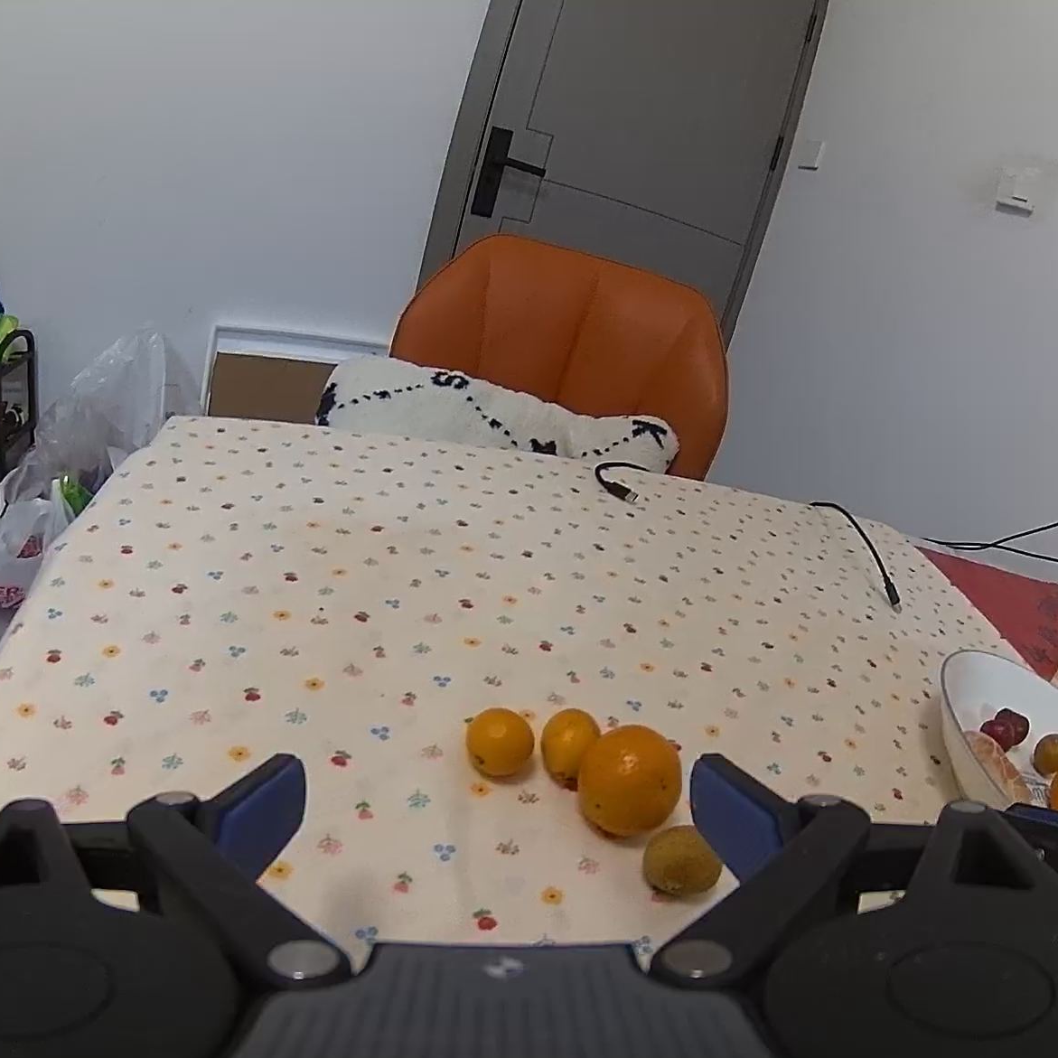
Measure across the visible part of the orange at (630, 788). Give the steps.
Real size ≈ 3.9 cm
Edges: (630, 725), (630, 835)
Size in the image = 835 - 725 = 110 px
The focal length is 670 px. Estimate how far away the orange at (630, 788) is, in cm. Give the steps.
Depth = focal length · real size / size in the image = 670 · 3.9 / 110 = 23.8 cm
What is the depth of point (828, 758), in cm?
30.3
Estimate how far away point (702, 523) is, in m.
0.511
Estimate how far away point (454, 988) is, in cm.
5.6
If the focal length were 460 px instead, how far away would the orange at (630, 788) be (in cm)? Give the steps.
Depth = focal length · real size / size in the image = 460 · 3.9 / 110 = 16.3 cm
